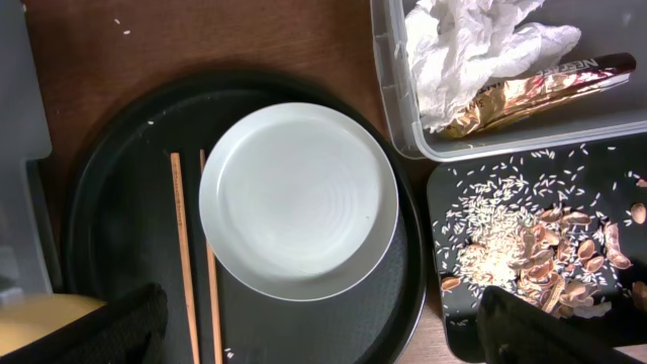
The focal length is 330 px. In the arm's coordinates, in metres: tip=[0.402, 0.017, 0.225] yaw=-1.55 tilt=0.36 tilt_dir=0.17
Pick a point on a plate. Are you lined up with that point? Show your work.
Plate: at (298, 197)
Where the gripper would land: (334, 198)
Gap right in the picture ≈ -0.035 m
Gap up in the picture ≈ 0.000 m
Picture right, in the arm's axes = (cos(yaw), sin(yaw)) = (cos(-1.55), sin(-1.55)) = (0.021, -1.000)
Picture up, in the arm's axes = (-sin(yaw), cos(yaw)) = (1.000, 0.021)
Move = gap right × picture right + gap up × picture up = -0.035 × (0.021, -1.000) + 0.000 × (1.000, 0.021) = (-0.001, 0.035) m
Goal = tip + move = (0.402, 0.017) + (-0.001, 0.035) = (0.401, 0.052) m
Distance to move = √((-0.001)² + 0.035²) = 0.035 m
Lined up (within 0.02 m)? 0.035 ≥ 0.02, so no
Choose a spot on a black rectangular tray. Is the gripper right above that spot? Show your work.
Black rectangular tray: at (603, 170)
Where the gripper would land: (334, 198)
Gap right in the picture ≈ 0.261 m
Gap up in the picture ≈ 0.030 m
Picture right, in the arm's axes = (cos(yaw), sin(yaw)) = (cos(-1.55), sin(-1.55)) = (0.021, -1.000)
Picture up, in the arm's axes = (-sin(yaw), cos(yaw)) = (1.000, 0.021)
Move = gap right × picture right + gap up × picture up = 0.261 × (0.021, -1.000) + 0.030 × (1.000, 0.021) = (0.035, -0.260) m
Goal = tip + move = (0.402, 0.017) + (0.035, -0.260) = (0.437, -0.243) m
Distance to move = √(0.035² + (-0.260)²) = 0.262 m
Lined up (within 0.02 m)? 0.262 ≥ 0.02, so no
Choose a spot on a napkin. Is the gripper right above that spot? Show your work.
Napkin: at (475, 46)
Where the gripper would land: (334, 198)
Gap right in the picture ≈ 0.113 m
Gap up in the picture ≈ 0.130 m
Picture right, in the arm's axes = (cos(yaw), sin(yaw)) = (cos(-1.55), sin(-1.55)) = (0.021, -1.000)
Picture up, in the arm's axes = (-sin(yaw), cos(yaw)) = (1.000, 0.021)
Move = gap right × picture right + gap up × picture up = 0.113 × (0.021, -1.000) + 0.130 × (1.000, 0.021) = (0.132, -0.110) m
Goal = tip + move = (0.402, 0.017) + (0.132, -0.110) = (0.534, -0.093) m
Distance to move = √(0.132² + (-0.110)²) = 0.172 m
Lined up (within 0.02 m)? 0.172 ≥ 0.02, so no
